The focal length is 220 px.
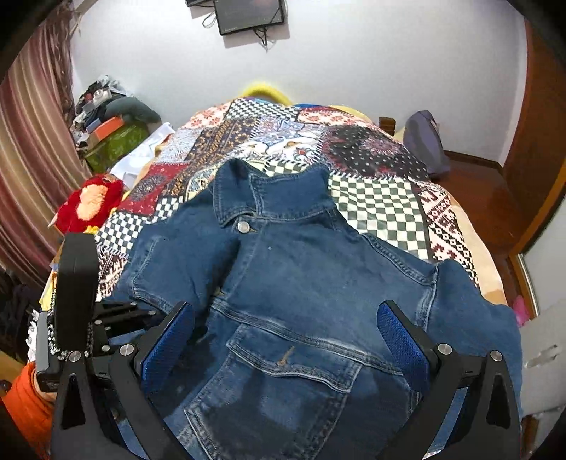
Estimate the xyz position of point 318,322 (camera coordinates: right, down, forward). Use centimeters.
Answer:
(3.5, 9.1, 22.1)

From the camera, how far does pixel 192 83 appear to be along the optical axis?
118.7 cm

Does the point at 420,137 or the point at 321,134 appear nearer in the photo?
the point at 321,134

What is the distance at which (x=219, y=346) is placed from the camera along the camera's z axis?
0.688 ft

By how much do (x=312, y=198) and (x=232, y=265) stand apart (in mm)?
146

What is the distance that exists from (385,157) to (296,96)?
1.175 metres

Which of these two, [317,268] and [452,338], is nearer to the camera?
[452,338]

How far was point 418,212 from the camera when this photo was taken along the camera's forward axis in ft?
0.960

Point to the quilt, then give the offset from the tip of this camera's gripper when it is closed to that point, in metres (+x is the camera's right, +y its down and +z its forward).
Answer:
(382, 205), offset (0.154, -0.089, 0.193)

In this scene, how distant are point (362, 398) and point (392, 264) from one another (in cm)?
16.4

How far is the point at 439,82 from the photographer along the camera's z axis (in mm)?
928

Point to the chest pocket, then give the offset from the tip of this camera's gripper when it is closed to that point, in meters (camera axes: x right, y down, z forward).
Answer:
[293,361], offset (0.007, 0.080, 0.054)

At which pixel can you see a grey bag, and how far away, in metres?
(424, 141), 1.106 metres

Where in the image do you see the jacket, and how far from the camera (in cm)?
(300,283), 25.7 cm

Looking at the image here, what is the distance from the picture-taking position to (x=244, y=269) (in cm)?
27.9

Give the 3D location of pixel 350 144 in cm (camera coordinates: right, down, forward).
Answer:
(14.7, -21.3, 44.9)

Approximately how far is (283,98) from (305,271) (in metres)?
1.393

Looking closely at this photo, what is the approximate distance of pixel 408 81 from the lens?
100.4 centimetres

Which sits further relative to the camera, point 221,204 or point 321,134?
point 321,134

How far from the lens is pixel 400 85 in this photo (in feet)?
3.436

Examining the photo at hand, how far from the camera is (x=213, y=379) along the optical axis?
17.2 centimetres
